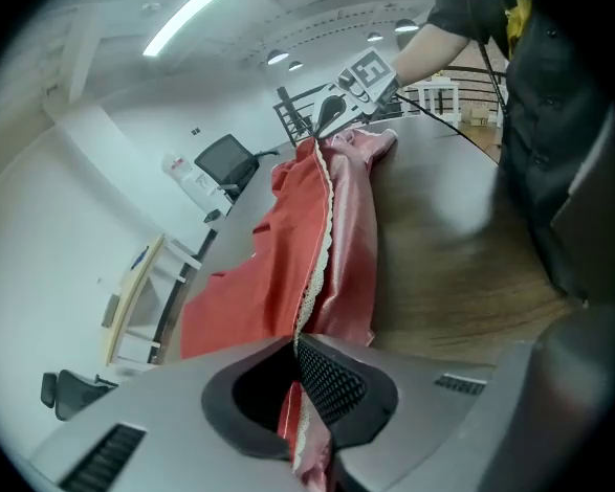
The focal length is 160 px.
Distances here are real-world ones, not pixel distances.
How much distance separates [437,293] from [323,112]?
1.191ft

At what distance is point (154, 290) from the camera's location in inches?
54.49

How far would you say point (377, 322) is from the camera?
7.04 inches

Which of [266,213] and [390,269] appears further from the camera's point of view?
[266,213]

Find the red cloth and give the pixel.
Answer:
(312, 247)

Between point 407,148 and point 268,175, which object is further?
point 268,175

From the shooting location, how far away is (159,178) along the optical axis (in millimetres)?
1529

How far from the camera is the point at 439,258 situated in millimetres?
198

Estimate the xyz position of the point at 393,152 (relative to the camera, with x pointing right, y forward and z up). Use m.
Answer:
(0.244, 0.386, 0.266)

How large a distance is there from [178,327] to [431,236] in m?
0.589

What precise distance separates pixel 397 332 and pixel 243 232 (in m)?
0.408

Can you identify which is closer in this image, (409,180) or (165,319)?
(409,180)

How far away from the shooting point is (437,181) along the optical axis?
0.908 ft

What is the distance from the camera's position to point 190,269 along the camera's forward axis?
1.855m

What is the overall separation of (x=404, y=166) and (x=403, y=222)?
18.5 centimetres

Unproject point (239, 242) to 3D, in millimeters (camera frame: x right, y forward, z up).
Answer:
(-181, 398, 11)

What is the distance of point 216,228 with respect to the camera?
192.3cm

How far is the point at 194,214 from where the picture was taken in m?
2.001
